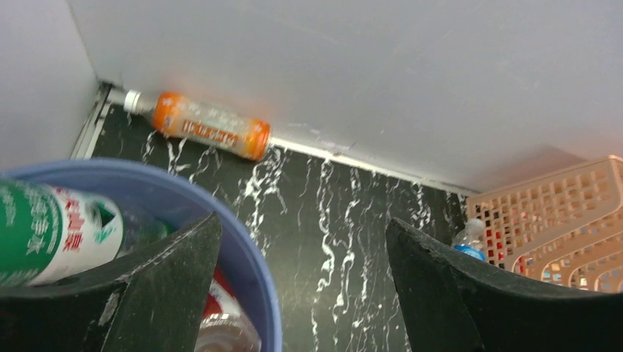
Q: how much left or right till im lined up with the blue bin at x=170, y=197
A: Left: 4.2in.
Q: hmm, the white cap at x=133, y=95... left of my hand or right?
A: Left.
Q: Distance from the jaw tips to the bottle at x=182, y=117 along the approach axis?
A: 11.3in.
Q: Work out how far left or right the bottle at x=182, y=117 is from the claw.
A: Left: 7.2in.
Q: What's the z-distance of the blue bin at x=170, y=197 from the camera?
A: 10.0in.
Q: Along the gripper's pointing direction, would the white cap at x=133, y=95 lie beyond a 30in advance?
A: No.
